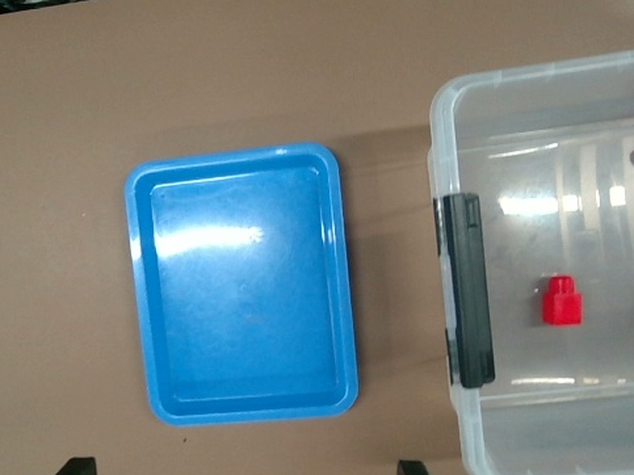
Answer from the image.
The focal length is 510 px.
### If the tiny red plastic block at 561,299 and the blue tray at 238,232 were each packed in a box cut exactly to size, which box would the blue tray at 238,232 go into, the smaller box or the bigger box?
the bigger box

### If a claw at its widest opening fit the blue tray at 238,232 with no room to spare, could it pick up the tiny red plastic block at 561,299?
yes

### If the frame stays fixed, which way must the picture move to put the tiny red plastic block at 561,299 in the centre, left or right?
left

